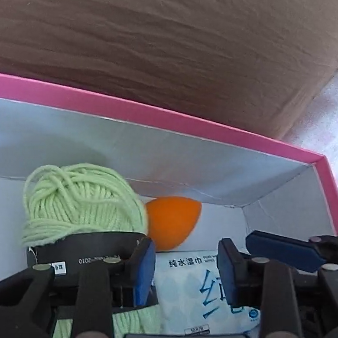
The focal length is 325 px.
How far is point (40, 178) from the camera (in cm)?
17.0
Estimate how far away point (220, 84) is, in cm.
20.9
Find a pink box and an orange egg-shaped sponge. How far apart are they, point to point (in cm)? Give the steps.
Pink box: at (111, 102), depth ≈ 16.3 cm
Orange egg-shaped sponge: at (173, 221), depth ≈ 24.2 cm
Gap in the image plane ≈ 8.0 cm
Depth gap = 24.2 − 16.3 = 7.9 cm
Distance = √(gap in the image plane² + depth gap²) = √(8.0² + 7.9²) = 11.2 cm
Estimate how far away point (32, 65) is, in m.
0.166
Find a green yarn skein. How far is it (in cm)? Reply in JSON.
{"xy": [78, 202], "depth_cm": 16.4}
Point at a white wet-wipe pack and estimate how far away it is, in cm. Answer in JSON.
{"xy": [194, 293], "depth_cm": 23.2}
